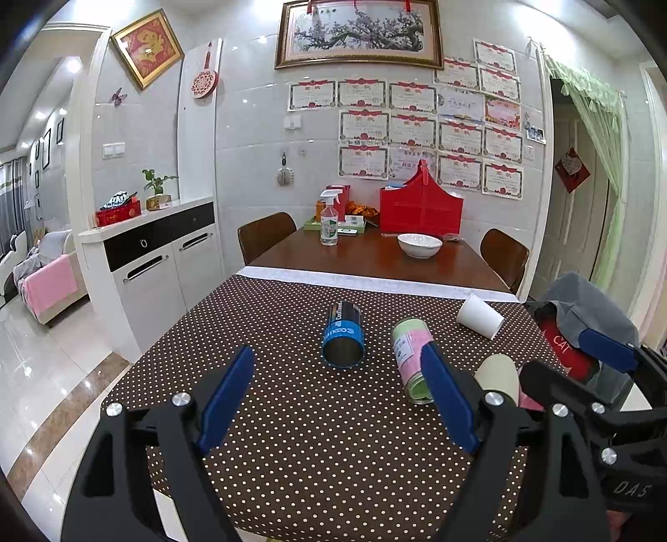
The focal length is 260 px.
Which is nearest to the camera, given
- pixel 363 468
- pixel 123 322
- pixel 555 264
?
pixel 363 468

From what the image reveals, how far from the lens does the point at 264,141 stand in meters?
1.36

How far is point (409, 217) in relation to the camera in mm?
1194

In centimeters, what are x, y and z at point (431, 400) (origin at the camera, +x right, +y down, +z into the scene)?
(13.9, 17.5, 32.5)

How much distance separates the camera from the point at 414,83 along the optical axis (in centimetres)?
106.6

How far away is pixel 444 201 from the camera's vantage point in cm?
112.7

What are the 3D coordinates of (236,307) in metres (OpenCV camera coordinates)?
(-0.228, 0.065, 0.559)

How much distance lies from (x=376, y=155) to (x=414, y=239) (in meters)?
0.62

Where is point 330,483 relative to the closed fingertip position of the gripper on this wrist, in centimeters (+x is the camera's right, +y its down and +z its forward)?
(-0.5, 19.2, 8.9)

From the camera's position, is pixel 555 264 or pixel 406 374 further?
pixel 555 264

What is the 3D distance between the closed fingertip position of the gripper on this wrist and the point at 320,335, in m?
0.36

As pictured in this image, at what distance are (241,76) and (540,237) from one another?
7.178 ft

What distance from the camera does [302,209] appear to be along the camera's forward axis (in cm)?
149.2

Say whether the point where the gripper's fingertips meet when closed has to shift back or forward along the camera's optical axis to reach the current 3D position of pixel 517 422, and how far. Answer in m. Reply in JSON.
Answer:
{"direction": "back", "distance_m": 0.075}

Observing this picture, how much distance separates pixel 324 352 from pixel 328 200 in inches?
27.72

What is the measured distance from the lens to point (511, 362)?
0.30 m

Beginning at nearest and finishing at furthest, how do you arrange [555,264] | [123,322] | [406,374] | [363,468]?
1. [363,468]
2. [406,374]
3. [123,322]
4. [555,264]

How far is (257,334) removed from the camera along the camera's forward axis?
472mm

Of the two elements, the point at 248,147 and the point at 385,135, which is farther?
the point at 248,147

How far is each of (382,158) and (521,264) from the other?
0.90m

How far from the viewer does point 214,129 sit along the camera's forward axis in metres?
1.36

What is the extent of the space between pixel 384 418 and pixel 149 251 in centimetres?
130.2

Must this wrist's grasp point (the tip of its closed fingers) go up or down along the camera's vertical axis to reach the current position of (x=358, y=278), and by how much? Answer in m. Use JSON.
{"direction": "up", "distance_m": 0.037}

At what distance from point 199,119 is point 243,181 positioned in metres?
0.61

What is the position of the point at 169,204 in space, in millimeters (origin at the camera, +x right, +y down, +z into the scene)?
(-935, -422, 1175)

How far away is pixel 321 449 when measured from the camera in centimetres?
26.3

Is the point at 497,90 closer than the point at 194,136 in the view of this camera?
Yes
